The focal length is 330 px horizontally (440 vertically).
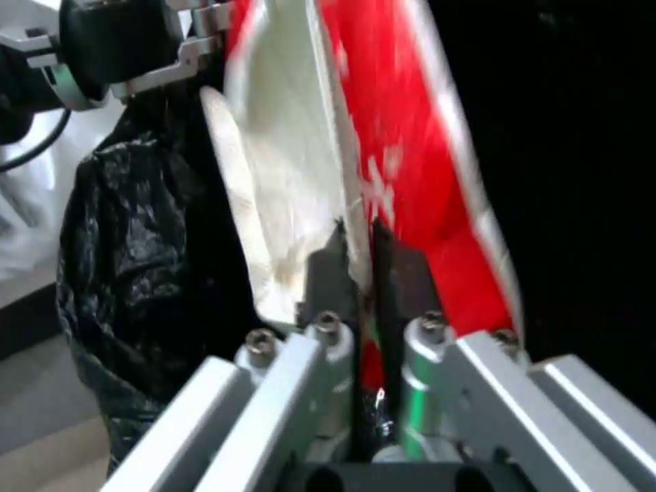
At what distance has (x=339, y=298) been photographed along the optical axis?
0.10 metres

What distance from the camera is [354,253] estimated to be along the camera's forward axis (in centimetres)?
12.0
